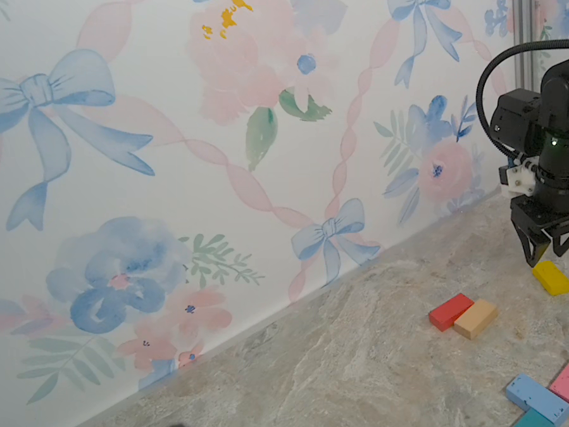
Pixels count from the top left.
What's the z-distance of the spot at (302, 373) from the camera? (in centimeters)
57.1 cm
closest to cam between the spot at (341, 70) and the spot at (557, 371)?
the spot at (557, 371)
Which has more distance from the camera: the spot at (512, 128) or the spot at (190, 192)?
the spot at (190, 192)
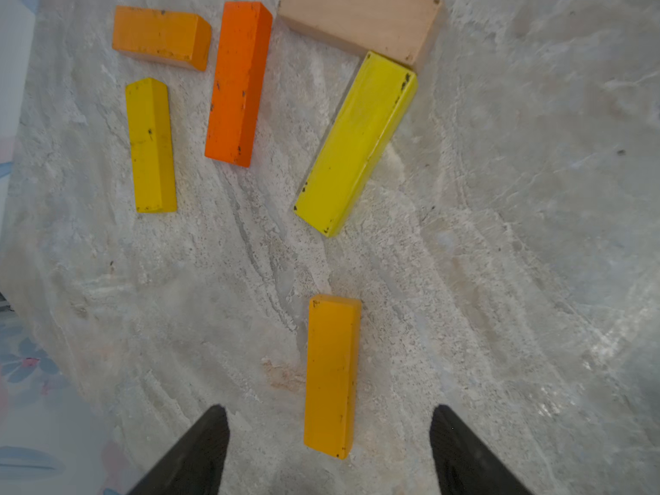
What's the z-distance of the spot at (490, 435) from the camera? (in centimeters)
15.3 cm
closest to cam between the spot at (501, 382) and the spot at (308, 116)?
the spot at (501, 382)
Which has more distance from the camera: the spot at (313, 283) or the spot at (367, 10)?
the spot at (313, 283)
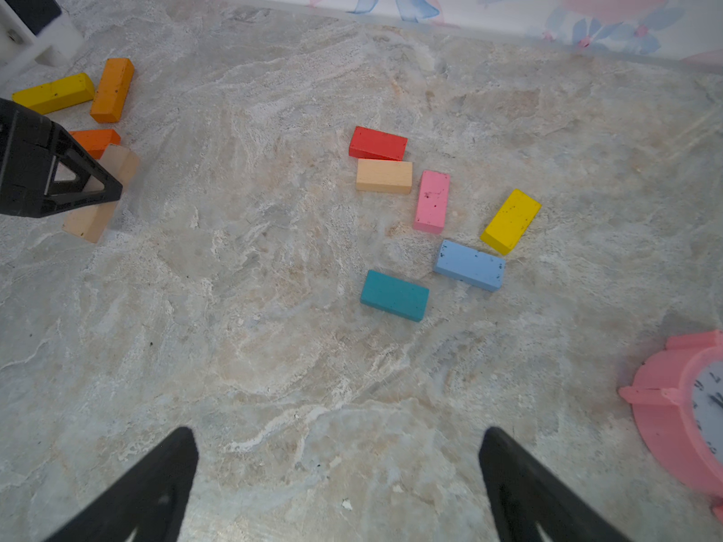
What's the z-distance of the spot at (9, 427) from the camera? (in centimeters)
24.8 cm
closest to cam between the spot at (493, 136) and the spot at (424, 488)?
the spot at (424, 488)
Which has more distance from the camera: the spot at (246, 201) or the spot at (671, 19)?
the spot at (671, 19)
